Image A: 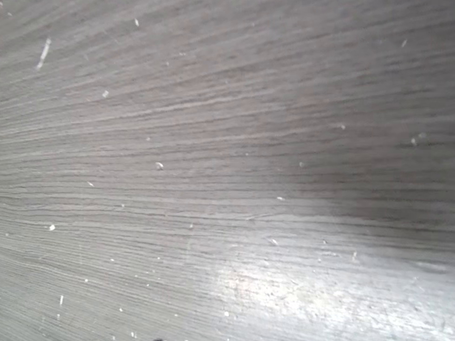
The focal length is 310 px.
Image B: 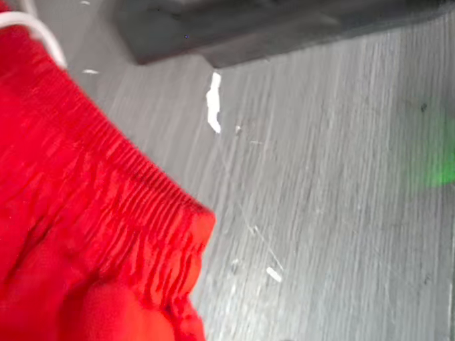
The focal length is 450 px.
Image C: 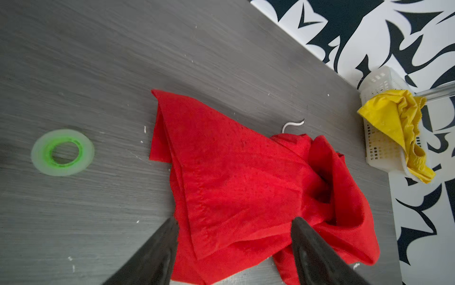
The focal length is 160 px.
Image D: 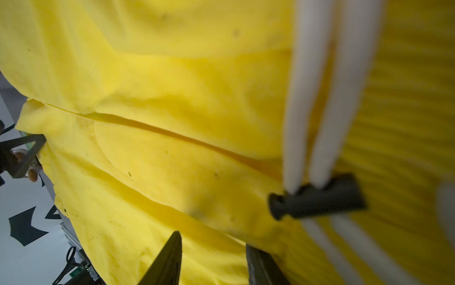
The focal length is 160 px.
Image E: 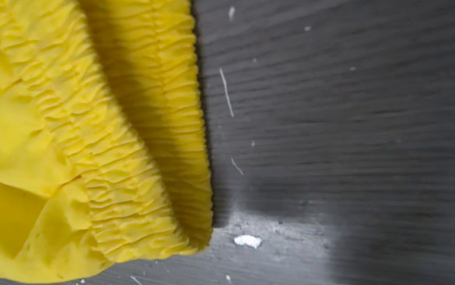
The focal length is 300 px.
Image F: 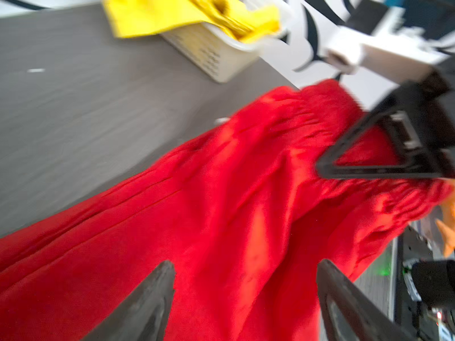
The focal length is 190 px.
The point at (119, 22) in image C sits 24.8 cm from the camera.
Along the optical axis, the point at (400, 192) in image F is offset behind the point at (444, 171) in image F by 3.1 cm.
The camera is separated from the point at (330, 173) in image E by 9.9 cm.
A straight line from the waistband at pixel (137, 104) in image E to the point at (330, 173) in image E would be 7.4 cm long.
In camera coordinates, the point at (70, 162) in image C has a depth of 18.9 cm.
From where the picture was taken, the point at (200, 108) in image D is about 7.4 cm away.
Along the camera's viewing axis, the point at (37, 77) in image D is 15.3 cm out.
